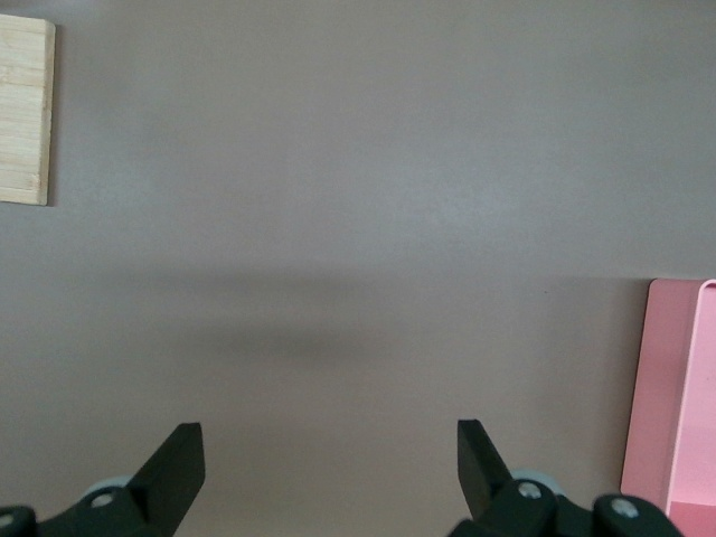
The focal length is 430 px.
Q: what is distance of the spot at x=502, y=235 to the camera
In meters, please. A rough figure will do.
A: 0.57 m
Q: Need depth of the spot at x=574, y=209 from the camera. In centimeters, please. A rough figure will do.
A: 56 cm
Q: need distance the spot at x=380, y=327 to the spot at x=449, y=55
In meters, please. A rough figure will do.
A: 0.36 m
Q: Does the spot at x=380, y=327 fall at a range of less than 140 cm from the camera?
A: yes
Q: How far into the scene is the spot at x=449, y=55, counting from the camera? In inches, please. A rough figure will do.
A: 22 in
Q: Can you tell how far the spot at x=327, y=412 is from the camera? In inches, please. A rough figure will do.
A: 23 in
